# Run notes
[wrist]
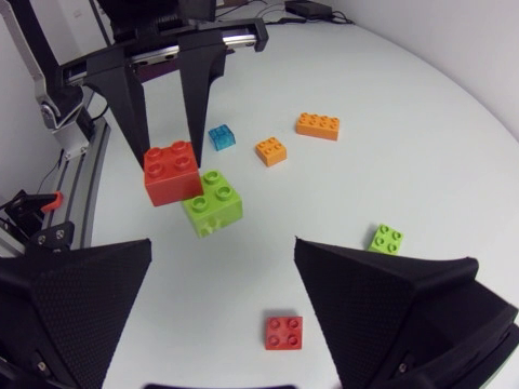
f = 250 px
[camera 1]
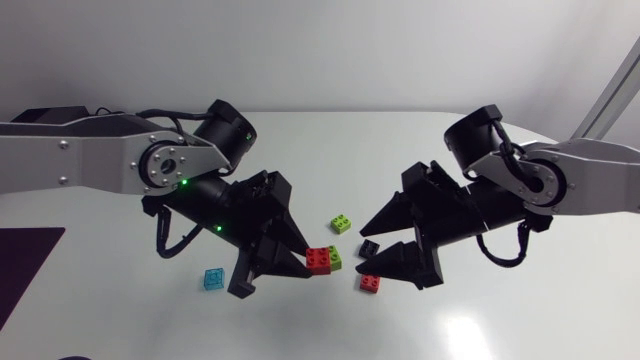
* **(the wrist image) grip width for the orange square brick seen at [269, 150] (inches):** 1.5
